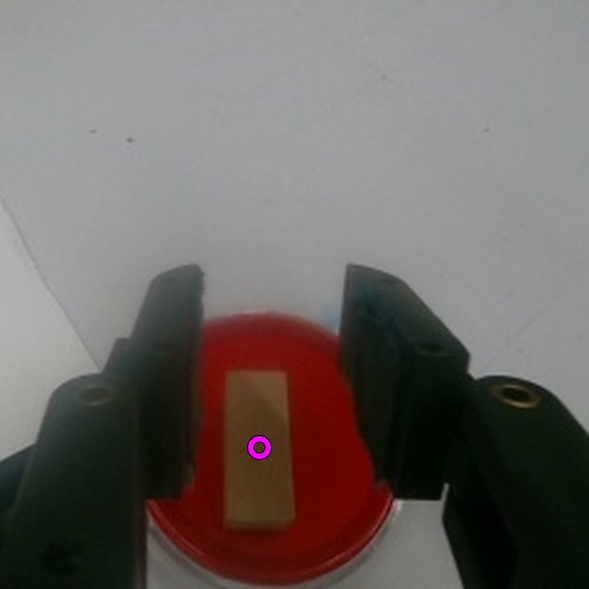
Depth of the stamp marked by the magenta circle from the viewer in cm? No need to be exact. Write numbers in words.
Twelve centimetres
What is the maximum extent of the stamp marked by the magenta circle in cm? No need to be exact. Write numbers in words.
Four centimetres
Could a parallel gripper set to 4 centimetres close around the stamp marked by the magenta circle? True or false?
True
